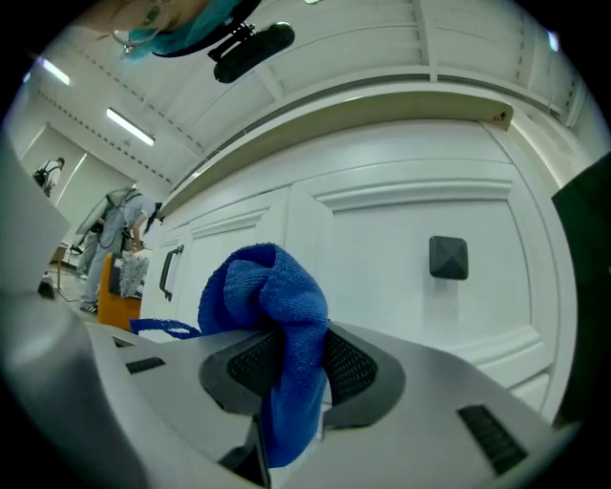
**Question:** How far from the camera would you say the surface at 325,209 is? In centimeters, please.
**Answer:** Around 14.3 cm

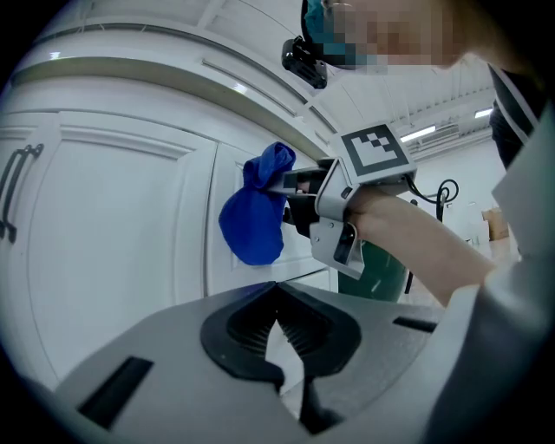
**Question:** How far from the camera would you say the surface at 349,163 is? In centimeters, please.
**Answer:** Around 10.2 cm

